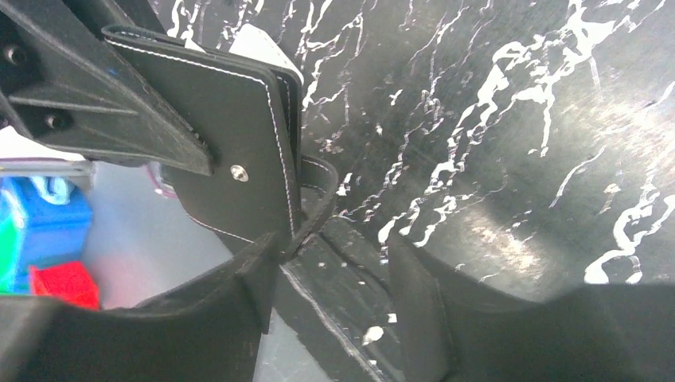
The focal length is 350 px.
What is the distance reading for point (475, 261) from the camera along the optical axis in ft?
0.95

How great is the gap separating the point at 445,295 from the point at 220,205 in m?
0.13

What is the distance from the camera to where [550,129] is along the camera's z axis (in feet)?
0.83

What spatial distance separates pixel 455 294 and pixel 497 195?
0.741 feet

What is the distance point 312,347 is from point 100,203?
1.857 feet

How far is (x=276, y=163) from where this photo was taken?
131 mm

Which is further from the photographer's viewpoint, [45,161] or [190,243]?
[45,161]

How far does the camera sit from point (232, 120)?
124 mm

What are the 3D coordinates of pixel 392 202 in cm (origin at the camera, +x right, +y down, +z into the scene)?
(5.1, 0.8, 33.0)

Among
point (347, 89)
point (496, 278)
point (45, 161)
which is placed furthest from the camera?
point (45, 161)

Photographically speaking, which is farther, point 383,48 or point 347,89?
point 347,89

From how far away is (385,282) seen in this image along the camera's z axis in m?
0.34

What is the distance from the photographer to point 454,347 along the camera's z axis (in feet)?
0.20

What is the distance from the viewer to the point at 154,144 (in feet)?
0.48

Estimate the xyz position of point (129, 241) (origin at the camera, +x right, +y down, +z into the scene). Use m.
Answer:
(-0.386, 0.087, 0.633)

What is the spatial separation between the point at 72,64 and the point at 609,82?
1.002ft

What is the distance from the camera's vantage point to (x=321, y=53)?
368 millimetres

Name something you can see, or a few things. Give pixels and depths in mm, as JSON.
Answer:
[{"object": "wallet", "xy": [231, 134], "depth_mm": 130}]
